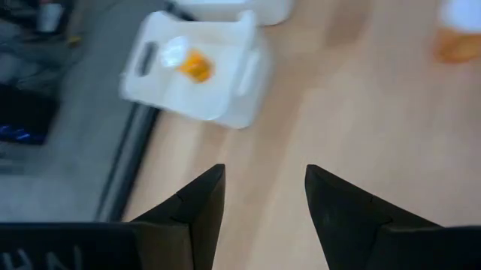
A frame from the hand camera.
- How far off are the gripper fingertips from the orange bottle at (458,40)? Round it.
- 24 cm
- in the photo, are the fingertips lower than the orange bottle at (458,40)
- yes
